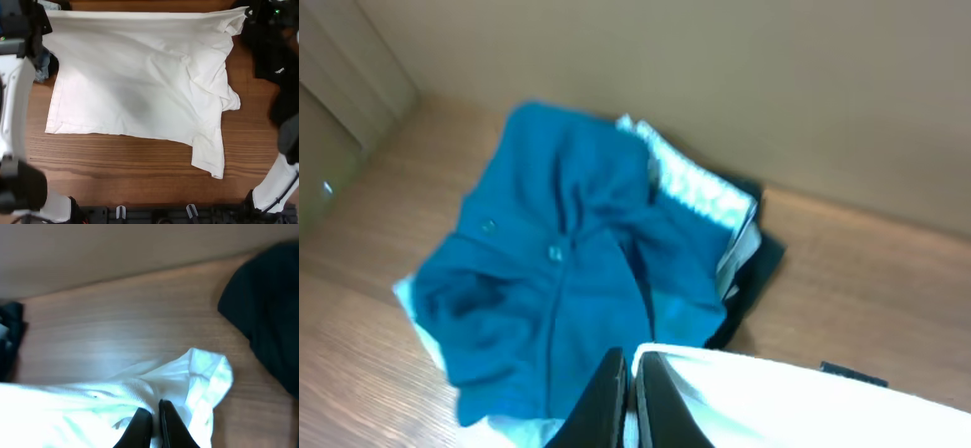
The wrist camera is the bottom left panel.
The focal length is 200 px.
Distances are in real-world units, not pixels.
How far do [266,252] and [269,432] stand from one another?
0.26 m

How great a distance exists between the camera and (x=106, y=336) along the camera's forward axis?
1.426ft

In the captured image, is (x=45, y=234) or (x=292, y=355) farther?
(x=45, y=234)

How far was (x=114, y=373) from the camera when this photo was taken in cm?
40.4

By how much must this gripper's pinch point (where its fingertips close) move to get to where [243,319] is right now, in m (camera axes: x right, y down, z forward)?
(0.132, -0.059, 0.192)

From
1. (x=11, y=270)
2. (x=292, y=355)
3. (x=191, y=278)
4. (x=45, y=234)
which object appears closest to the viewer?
(x=292, y=355)

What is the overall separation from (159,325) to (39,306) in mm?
378

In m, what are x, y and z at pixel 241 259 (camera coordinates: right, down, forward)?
(0.158, -0.132, 0.337)

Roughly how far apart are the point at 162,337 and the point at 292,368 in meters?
0.21

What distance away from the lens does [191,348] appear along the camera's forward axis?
335 millimetres

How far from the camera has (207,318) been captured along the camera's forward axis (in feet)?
1.12

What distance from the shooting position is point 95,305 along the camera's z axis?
18.54 inches

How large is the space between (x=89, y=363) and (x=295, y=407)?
372mm

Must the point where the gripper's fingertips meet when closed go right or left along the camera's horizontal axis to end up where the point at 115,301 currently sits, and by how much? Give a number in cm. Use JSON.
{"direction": "left", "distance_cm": 7.7}

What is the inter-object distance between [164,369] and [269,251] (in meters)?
0.24

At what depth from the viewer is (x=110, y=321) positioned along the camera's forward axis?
1.442 feet

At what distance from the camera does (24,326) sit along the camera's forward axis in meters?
0.58

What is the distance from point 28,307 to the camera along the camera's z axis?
0.59 m

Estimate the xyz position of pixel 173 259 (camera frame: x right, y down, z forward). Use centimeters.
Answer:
(4.5, -14.1, 37.0)

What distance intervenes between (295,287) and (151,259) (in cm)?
23.7

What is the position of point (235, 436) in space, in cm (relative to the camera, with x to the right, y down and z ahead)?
(12.5, 14.5, 28.3)

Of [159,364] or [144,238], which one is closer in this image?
[144,238]

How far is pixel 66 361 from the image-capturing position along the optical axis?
1.551 feet

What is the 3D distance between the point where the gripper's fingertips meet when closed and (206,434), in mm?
221

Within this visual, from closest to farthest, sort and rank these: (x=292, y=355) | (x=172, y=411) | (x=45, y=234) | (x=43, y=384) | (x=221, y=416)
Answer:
(x=172, y=411) → (x=292, y=355) → (x=221, y=416) → (x=45, y=234) → (x=43, y=384)

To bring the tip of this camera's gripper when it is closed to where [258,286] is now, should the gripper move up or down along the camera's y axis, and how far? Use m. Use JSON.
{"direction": "up", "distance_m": 0.105}
